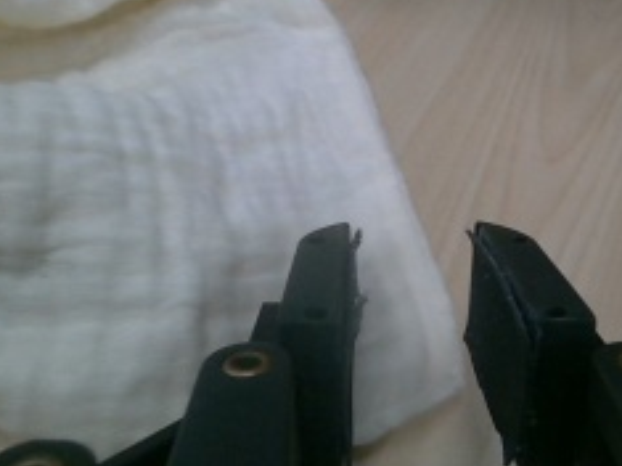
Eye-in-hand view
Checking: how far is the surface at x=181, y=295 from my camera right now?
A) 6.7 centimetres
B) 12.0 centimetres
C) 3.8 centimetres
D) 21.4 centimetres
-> B
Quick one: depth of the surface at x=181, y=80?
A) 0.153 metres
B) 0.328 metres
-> A
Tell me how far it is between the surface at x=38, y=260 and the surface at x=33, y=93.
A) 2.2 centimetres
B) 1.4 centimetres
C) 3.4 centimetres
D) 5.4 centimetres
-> C
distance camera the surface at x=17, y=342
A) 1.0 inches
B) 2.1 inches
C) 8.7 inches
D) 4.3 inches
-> D
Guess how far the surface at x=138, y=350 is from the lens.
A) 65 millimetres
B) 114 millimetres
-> B
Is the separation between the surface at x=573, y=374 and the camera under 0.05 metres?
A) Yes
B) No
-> B
